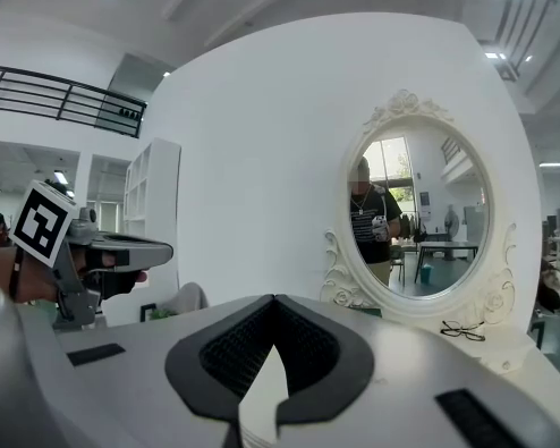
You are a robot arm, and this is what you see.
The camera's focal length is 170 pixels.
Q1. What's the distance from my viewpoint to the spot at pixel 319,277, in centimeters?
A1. Approx. 61.9 centimeters

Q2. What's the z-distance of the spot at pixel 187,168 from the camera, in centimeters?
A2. Approx. 114.0 centimeters

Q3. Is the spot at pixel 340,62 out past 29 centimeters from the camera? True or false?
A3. True

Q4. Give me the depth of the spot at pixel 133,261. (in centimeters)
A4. Approx. 16.0 centimeters

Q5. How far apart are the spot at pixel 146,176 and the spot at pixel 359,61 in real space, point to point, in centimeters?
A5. Approx. 149.3 centimeters

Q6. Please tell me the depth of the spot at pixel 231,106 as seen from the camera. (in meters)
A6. Approx. 0.886 meters

